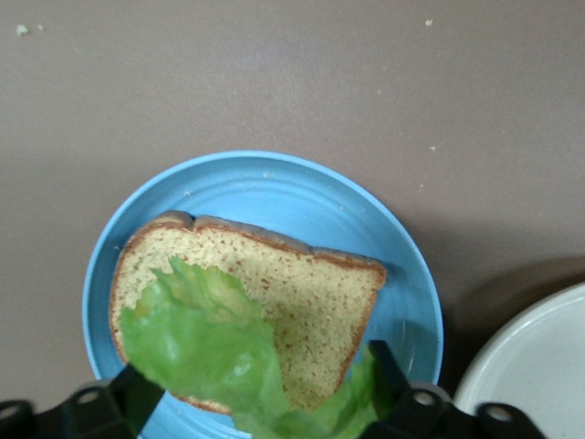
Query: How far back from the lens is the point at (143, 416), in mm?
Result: 125 mm
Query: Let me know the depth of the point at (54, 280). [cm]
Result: 23.1 cm
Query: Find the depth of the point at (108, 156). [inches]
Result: 8.4 in
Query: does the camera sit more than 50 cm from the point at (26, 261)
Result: no
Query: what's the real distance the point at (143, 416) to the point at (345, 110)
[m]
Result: 0.165 m
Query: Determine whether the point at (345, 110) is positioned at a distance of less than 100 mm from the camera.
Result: no
